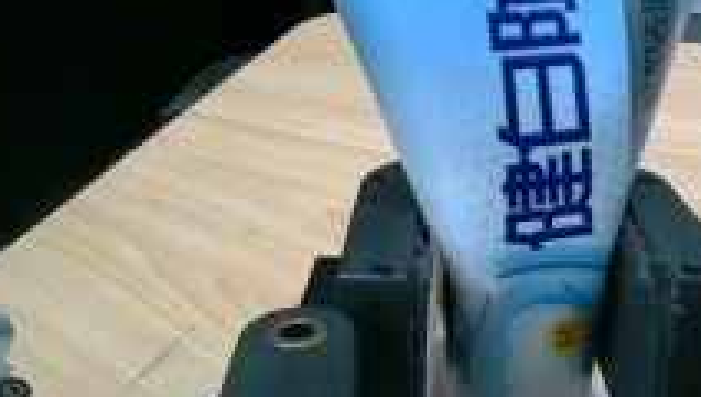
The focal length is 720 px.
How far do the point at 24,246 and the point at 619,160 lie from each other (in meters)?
0.380

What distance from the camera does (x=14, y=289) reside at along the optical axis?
0.371m

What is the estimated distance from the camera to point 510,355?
0.086m

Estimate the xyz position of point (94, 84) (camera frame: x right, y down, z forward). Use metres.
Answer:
(-0.496, -0.226, 1.476)

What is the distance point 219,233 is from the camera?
359 millimetres

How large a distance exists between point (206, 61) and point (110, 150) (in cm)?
29.0

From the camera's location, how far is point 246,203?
0.372 metres

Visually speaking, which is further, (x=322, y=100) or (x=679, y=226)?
(x=322, y=100)

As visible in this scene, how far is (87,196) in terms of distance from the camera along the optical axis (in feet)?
1.383

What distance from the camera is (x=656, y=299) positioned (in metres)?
0.074

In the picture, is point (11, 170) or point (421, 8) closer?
point (421, 8)

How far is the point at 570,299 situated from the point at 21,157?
58.10 inches

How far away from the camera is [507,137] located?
7.7cm

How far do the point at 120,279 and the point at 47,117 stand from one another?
1182 millimetres

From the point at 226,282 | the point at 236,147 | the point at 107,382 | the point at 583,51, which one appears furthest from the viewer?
the point at 236,147

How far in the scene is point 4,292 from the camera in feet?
1.221

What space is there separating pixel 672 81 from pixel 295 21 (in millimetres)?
1544

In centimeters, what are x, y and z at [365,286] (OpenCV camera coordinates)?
(0.2, 0.9, 7.8)

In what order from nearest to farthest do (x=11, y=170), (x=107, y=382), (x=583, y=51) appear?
1. (x=583, y=51)
2. (x=107, y=382)
3. (x=11, y=170)

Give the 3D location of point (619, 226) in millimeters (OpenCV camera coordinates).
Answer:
(33, 3, 84)

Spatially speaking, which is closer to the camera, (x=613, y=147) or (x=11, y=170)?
(x=613, y=147)

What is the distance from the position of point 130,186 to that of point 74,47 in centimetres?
111.0

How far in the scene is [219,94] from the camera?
0.477m
